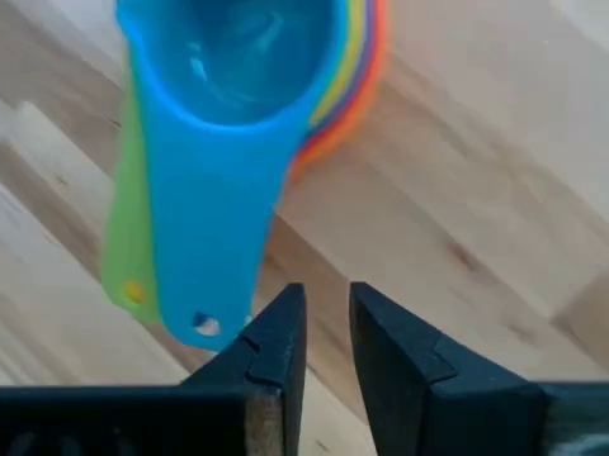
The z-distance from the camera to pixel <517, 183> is 16.9 centimetres.
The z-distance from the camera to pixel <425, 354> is 6.7 centimetres.
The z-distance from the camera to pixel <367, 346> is 8.6 centimetres.
